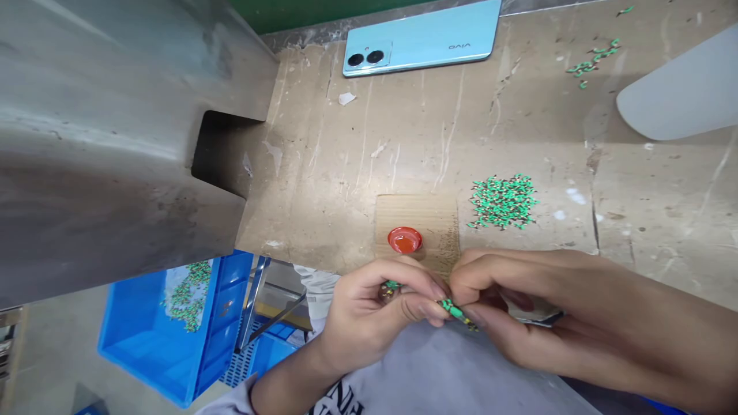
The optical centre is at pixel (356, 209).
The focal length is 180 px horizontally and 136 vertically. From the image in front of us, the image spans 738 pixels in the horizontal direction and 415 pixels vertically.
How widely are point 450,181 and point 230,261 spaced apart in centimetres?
59.4

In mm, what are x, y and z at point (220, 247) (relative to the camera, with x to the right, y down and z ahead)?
(-208, 77, 275)

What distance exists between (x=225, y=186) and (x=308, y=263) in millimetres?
218

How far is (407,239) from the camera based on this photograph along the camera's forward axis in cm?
17.7

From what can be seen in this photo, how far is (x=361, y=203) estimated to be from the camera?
0.23m

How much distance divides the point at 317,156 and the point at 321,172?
2.9 cm

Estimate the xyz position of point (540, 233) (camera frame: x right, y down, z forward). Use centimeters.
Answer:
(17.8, 3.1, 17.6)

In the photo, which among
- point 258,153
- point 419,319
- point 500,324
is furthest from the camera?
point 258,153

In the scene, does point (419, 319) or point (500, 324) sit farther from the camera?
point (419, 319)

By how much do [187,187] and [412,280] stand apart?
0.27m

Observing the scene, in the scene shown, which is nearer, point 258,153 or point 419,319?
point 419,319

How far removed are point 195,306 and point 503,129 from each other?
108.9cm

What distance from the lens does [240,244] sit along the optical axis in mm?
290

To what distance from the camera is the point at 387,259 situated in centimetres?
12.6

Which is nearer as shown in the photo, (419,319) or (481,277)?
(481,277)

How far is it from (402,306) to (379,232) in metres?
0.11

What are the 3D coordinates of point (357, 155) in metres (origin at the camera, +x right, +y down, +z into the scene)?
(0.001, -0.090, 0.231)

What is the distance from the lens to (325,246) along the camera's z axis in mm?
244

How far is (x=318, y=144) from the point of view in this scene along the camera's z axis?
0.808 ft

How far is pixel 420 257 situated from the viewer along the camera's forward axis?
0.645 ft

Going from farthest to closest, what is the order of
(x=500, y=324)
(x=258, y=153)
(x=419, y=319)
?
(x=258, y=153)
(x=419, y=319)
(x=500, y=324)

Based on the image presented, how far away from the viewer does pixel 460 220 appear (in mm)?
196

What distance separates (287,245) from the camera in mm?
262
